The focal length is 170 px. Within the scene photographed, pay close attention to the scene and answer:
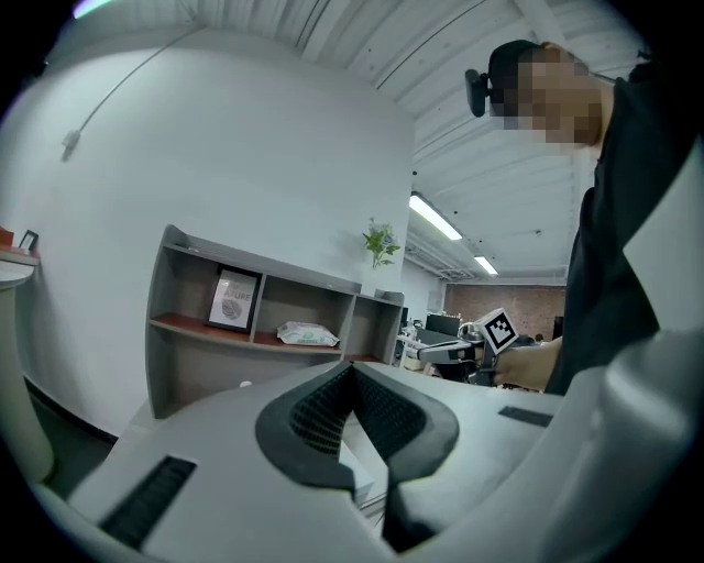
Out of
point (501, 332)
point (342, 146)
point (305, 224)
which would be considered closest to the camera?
point (501, 332)

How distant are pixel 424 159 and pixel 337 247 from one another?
5.623 feet

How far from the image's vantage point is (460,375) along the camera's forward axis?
278 mm

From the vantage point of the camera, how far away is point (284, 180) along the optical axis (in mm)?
585

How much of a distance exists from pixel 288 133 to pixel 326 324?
0.878 meters

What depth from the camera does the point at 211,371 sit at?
0.451 m

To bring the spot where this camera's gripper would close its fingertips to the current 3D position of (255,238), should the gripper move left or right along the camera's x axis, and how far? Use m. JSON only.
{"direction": "left", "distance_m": 0.346}

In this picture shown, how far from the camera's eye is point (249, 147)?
50.2cm

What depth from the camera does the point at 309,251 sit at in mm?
644

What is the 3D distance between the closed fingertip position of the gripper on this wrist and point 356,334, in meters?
0.673

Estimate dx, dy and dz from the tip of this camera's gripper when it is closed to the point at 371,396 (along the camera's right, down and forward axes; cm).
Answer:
(0.4, 1.5, -2.3)

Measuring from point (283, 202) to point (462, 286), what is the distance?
18.740 feet

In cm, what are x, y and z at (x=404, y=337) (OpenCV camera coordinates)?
(102.2, 105.0, 298.6)

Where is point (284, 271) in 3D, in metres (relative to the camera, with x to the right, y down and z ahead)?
(-0.242, -0.040, 0.587)

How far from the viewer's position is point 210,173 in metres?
0.439

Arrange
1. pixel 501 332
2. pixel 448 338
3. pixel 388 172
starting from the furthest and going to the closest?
pixel 448 338
pixel 388 172
pixel 501 332

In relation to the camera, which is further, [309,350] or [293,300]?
[293,300]

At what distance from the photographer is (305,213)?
633mm

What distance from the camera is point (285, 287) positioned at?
599 mm

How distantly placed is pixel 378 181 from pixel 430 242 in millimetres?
3072

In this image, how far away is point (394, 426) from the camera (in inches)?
2.72

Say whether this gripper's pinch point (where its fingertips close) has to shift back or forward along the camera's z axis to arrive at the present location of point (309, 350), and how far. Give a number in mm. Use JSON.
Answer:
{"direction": "forward", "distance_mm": 399}

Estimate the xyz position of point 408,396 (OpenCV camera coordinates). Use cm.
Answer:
(2.8, 5.5, 6.9)

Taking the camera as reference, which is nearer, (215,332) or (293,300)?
(215,332)

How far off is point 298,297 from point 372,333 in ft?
1.331

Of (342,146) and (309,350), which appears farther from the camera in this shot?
(342,146)

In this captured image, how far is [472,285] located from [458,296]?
1.876ft
